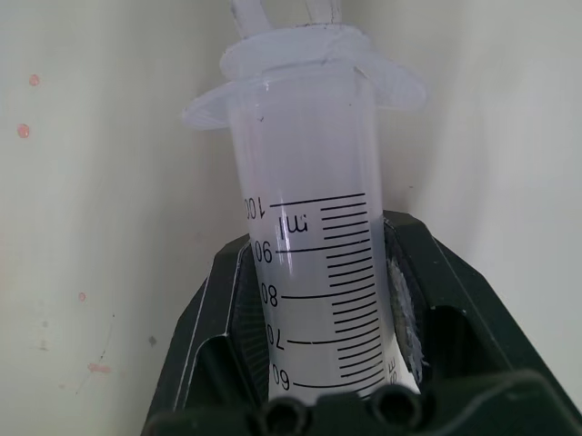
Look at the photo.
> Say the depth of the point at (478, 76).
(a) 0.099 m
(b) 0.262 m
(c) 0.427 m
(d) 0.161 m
a
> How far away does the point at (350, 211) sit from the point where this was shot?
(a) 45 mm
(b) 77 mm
b
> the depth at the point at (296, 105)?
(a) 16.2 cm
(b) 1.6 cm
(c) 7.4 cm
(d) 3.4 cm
c
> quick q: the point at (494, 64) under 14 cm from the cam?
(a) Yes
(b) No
a
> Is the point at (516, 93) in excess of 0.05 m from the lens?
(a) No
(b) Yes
b
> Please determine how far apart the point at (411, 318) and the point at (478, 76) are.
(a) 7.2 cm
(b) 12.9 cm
a
